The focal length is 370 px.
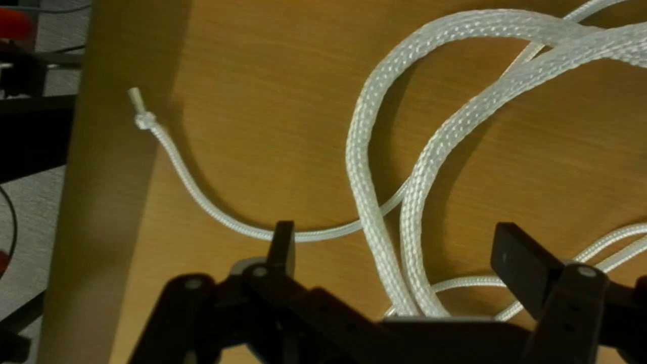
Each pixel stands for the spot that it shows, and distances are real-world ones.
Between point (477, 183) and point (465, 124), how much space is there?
0.047 m

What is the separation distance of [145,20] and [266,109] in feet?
0.293

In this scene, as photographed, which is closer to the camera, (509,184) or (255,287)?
(255,287)

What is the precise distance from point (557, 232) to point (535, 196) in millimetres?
30

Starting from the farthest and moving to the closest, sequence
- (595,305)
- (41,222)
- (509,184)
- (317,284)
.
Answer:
(41,222) > (317,284) > (509,184) > (595,305)

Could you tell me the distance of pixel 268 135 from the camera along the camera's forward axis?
239 mm

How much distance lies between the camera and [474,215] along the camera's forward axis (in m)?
0.243

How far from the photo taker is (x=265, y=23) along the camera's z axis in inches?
8.68

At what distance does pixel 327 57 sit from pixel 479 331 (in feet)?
0.579

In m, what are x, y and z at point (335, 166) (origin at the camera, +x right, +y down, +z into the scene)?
(0.007, -0.011, 0.242)

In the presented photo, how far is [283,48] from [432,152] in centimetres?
10.8

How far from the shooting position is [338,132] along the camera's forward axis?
0.771 ft

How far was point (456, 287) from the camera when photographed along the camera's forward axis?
260mm

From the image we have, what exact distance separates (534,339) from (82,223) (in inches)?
11.59

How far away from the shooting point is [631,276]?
9.66 inches

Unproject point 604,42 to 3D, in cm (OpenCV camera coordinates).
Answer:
(14.7, -7.4, 19.5)

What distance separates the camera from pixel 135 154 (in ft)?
0.826

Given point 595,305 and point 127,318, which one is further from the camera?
point 127,318

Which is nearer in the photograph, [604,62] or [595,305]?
[595,305]

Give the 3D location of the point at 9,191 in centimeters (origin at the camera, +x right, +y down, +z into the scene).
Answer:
(-103.0, 2.6, 121.1)

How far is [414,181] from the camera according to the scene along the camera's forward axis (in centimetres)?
22.7

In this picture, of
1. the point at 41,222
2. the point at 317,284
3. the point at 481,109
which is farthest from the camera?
the point at 41,222

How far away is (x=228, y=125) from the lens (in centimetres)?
24.0
